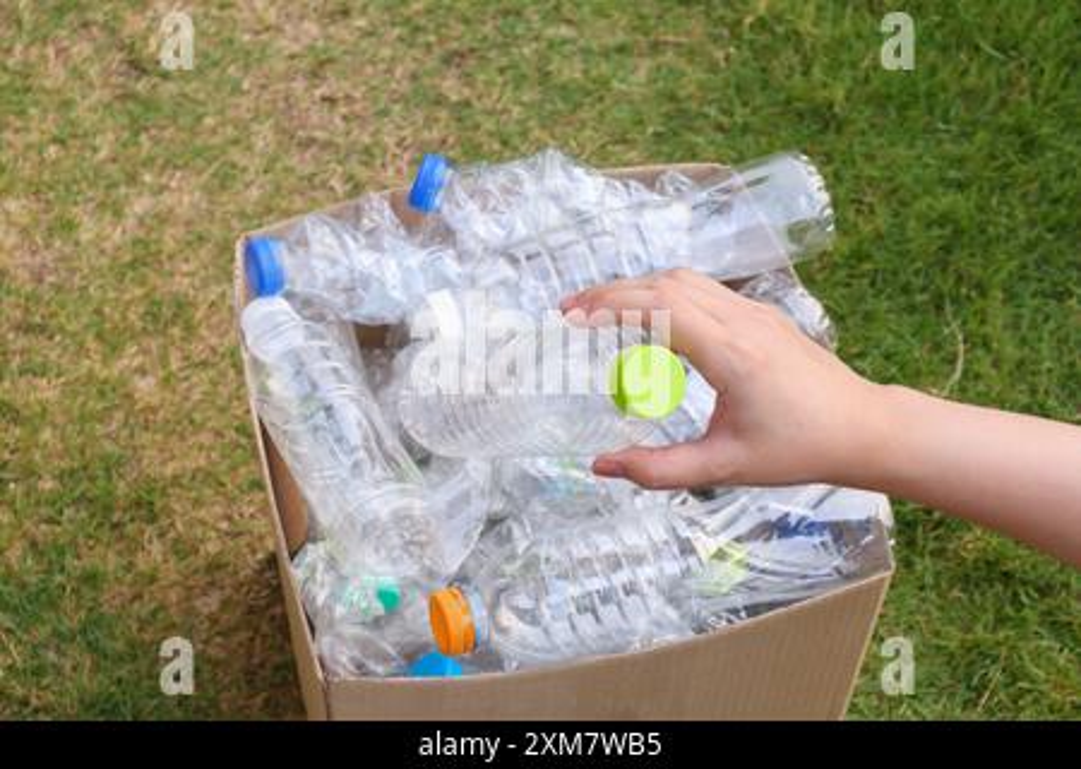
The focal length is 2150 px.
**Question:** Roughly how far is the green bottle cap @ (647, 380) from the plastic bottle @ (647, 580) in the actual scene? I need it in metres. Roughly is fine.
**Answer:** 0.15 m

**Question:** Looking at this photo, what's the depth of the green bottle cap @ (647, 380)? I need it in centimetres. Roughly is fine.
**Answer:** 88 cm

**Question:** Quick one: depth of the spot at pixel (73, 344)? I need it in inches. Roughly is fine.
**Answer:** 51 in

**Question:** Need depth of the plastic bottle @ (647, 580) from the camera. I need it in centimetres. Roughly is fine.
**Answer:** 100 cm

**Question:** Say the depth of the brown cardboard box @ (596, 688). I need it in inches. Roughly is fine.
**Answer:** 38 in

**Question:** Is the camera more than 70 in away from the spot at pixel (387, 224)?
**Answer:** Nope

